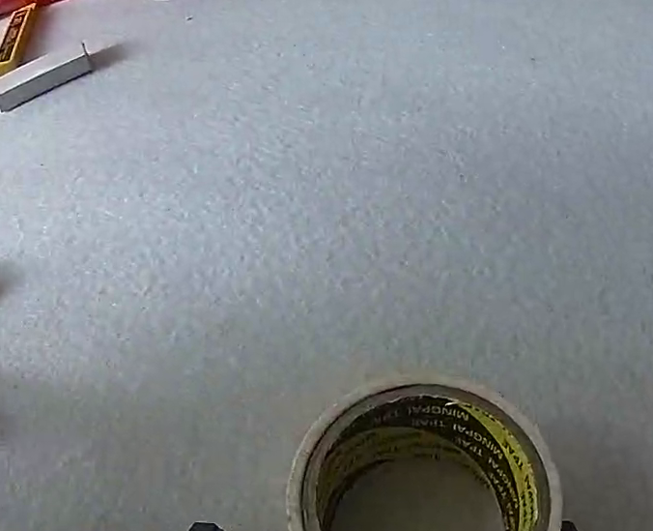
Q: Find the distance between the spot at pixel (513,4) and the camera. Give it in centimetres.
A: 27.4cm.
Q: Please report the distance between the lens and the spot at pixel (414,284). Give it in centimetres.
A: Its depth is about 16.0cm.
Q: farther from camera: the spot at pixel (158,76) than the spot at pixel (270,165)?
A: yes
